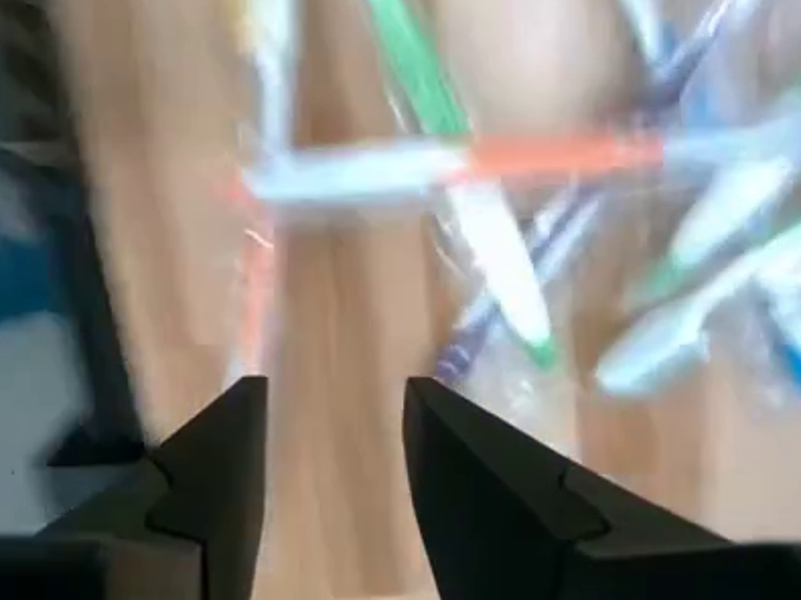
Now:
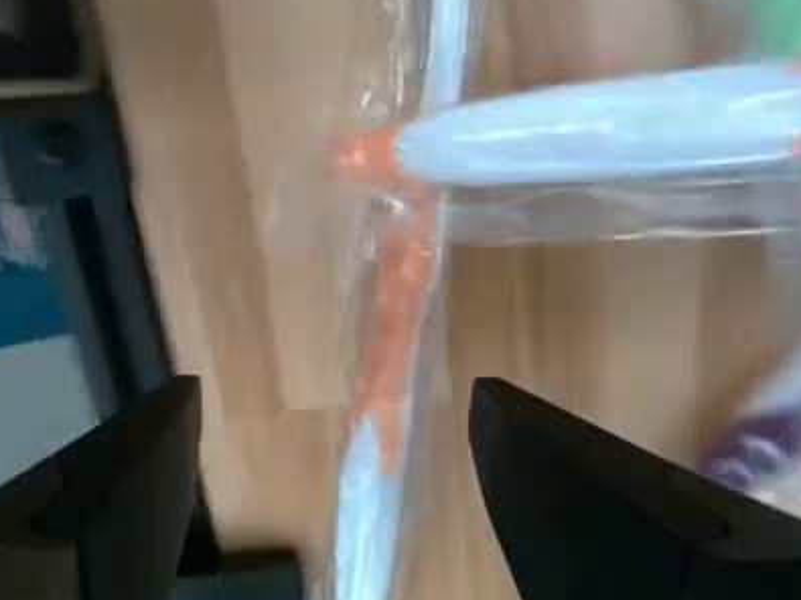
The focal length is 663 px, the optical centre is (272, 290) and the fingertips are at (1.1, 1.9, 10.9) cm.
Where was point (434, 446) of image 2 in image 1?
[285, 366]
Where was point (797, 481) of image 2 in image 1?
[478, 372]
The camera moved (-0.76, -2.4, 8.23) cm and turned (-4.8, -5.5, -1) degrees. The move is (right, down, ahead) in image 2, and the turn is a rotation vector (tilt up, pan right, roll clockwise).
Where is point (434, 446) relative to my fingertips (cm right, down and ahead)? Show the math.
Match in image 1: (285, 366)
Lens distortion: small
With the camera's turn undone = (285, 366) rotated by (4.8, 5.5, 1) degrees = (348, 311)
Shift in y = 311 - 446 = -135 px
Pixels from centre = 311 - 290 = 21 px
Depth = (focal length * move down - pixels from centre * move ahead) / shift = (663 * (-2.4) - 21 * 8.23) / (-135) = (-1591.2 - 172.83) / (-135) = -1764.03 / (-135) = 13.1 cm
Right of the camera = (x - centre x) * depth / focal length = (434 - 272) * 13.1 / 663 = 3.2 cm
Down from the camera = (y - centre y) * depth / focal length = (446 - 290) * 13.1 / 663 = 3.1 cm
From the fingertips = (right, down, depth) - fingertips = (3.2, 3.1, 13.1) - (1.1, 1.9, 10.9) = (2.1, 1.2, 2.2) cm
Between the fingers? no
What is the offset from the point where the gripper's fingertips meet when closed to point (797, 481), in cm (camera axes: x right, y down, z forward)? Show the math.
Match in image 1: (478, 372)
Lens distortion: small
With the camera's turn undone = (478, 372) rotated by (4.8, 5.5, 1) degrees = (547, 322)
Shift in x = 547 - 797 = -250 px
Pixels from centre = 547 - 272 = 275 px
Depth = (focal length * move right - pixels from centre * move ahead) / shift = (663 * (-0.76) - 275 * 8.23) / (-250) = (-503.88 - 2263.25) / (-250) = -2767.13 / (-250) = 11.1 cm
Right of the camera = (x - centre x) * depth / focal length = (797 - 272) * 11.1 / 663 = 8.8 cm
Down from the camera = (y - centre y) * depth / focal length = (481 - 290) * 11.1 / 663 = 3.2 cm
From the fingertips = (right, down, depth) - fingertips = (8.8, 3.2, 11.1) - (1.1, 1.9, 10.9) = (7.7, 1.3, 0.2) cm
Between the fingers? no
